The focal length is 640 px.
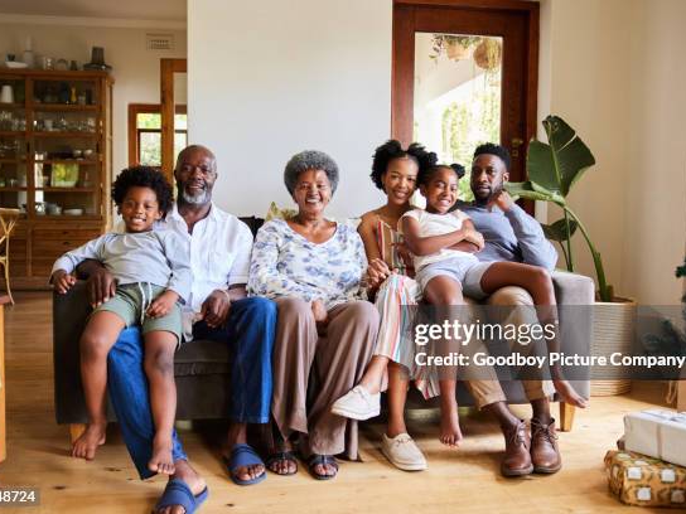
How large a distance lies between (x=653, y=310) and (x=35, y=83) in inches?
247

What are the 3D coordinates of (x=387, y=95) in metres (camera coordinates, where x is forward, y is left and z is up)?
(3.73, -0.26, 0.94)

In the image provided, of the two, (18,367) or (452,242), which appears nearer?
(452,242)

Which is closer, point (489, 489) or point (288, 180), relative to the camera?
point (489, 489)

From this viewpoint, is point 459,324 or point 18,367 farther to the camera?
point 18,367

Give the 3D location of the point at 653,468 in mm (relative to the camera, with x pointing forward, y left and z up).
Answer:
(1973, -948, -644)

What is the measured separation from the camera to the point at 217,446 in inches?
96.8

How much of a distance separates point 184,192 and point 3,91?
5.19m

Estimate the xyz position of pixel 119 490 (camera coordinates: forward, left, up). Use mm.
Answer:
(2018, 710, -742)

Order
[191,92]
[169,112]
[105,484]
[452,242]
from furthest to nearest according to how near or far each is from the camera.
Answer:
1. [169,112]
2. [191,92]
3. [452,242]
4. [105,484]

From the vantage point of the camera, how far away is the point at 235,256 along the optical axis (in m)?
2.54

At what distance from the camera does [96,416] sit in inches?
82.8

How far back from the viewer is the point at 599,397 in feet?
10.5

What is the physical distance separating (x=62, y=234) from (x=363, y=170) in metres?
4.29

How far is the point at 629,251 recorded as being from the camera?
3.99 metres

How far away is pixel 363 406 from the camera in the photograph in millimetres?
2146

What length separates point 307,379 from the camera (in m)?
2.20

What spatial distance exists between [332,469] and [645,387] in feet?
6.84

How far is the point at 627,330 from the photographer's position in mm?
3194

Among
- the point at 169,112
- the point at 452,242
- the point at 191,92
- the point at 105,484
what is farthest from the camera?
the point at 169,112

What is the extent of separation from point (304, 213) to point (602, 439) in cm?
148

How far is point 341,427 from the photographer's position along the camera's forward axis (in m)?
2.17

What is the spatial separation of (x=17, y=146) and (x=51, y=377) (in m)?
4.31
